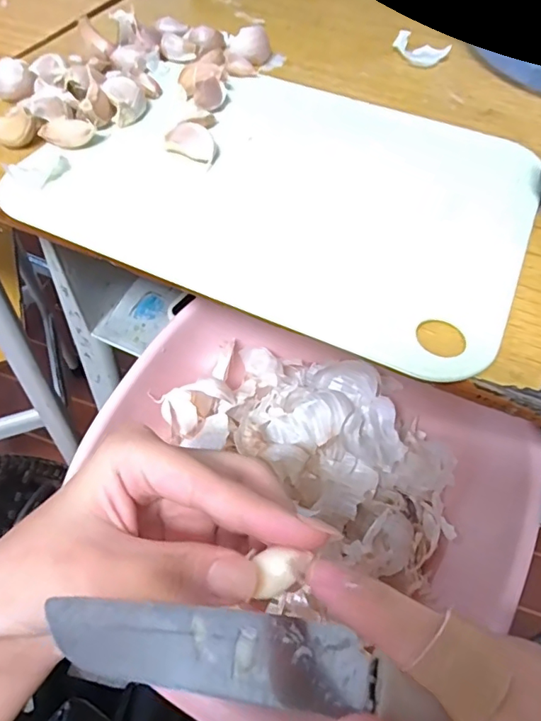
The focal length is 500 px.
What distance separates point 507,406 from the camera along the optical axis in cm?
19.5

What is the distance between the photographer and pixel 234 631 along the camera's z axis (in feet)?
0.42

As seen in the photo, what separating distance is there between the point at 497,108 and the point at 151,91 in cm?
21.9

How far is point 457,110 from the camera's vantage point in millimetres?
318

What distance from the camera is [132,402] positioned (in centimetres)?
27.5

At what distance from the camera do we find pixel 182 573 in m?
0.15

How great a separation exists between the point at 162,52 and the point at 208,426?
0.815ft

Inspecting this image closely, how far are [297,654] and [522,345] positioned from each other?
0.474 ft

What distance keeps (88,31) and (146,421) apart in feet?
0.85

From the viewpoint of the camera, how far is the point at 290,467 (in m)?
0.26

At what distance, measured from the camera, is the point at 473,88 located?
0.33 meters

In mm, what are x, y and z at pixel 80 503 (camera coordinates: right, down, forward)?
(-65, 49, 171)

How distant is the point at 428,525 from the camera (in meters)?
0.28

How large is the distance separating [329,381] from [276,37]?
266 millimetres

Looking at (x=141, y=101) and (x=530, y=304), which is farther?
(x=141, y=101)

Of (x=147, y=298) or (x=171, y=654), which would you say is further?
(x=147, y=298)

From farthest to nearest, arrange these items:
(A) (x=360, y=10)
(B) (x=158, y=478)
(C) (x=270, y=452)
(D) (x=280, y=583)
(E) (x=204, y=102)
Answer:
1. (A) (x=360, y=10)
2. (E) (x=204, y=102)
3. (C) (x=270, y=452)
4. (B) (x=158, y=478)
5. (D) (x=280, y=583)

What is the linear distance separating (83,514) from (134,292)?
278 mm

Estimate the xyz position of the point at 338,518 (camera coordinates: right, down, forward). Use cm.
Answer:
(3.7, 8.7, 27.3)

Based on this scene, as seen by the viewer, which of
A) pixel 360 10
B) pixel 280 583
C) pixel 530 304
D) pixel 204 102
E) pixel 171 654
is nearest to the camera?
pixel 171 654

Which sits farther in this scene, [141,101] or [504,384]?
[141,101]

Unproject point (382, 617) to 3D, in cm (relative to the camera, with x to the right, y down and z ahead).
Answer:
(2.8, 6.5, 12.6)

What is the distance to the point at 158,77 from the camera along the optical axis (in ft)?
1.06
